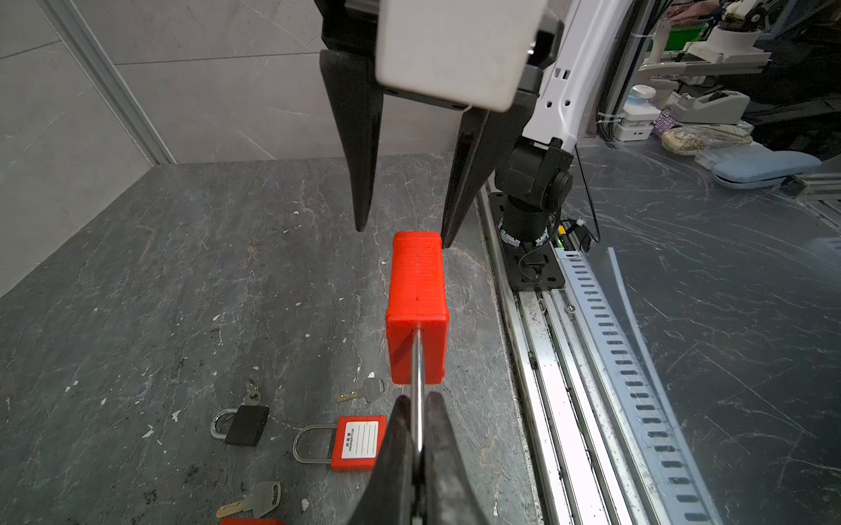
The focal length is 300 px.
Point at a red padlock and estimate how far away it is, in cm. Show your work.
Pixel: (416, 309)
Endpoints: (387, 307), (448, 308)
Size in pixels = sqrt((448 - 387)^2 + (308 - 307)^2) = 61 px
Actual size: about 1.9 cm
Depth = focal length * actual size / size in pixels = 300 * 1.9 / 61 = 9.3 cm
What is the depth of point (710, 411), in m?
0.283
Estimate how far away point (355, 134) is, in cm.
12.9
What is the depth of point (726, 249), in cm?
41.8
